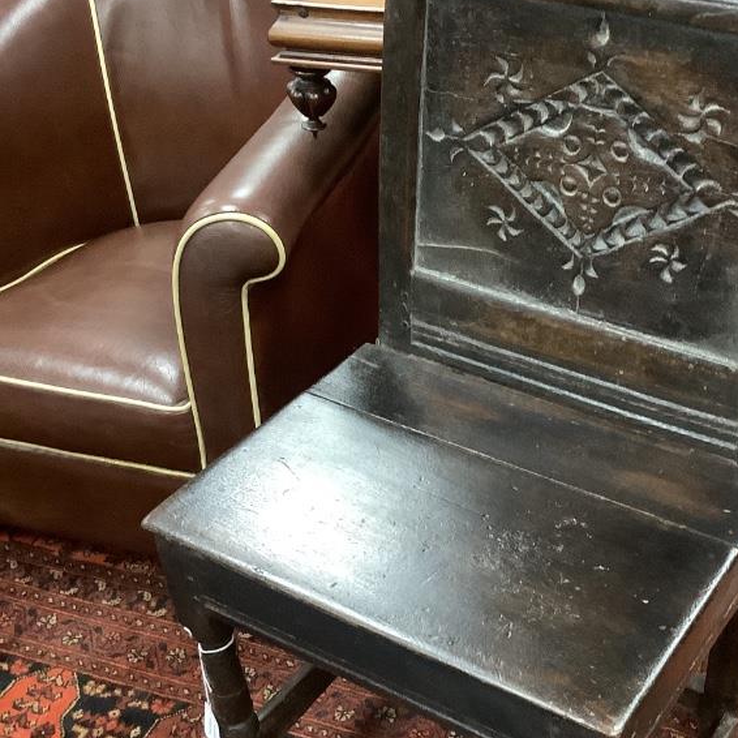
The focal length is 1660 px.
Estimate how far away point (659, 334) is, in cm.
145.5
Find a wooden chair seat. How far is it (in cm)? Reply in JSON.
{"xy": [484, 539], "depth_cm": 138.1}
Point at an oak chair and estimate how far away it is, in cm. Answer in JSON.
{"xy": [557, 354], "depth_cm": 151.3}
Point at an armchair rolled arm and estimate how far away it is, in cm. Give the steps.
Position in the image: (254, 249)
Edge pixels: (204, 463), (342, 73)
Apparent span = sqrt((342 - 204)^2 + (463 - 73)^2) = 414 px
Real span: about 41.2 cm
Depth = focal length * real span / apparent span = 1660 * 41.2 / 414 = 165.2 cm
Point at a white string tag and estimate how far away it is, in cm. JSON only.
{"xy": [209, 712], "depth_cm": 156.7}
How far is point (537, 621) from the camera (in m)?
1.31
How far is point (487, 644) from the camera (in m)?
1.30
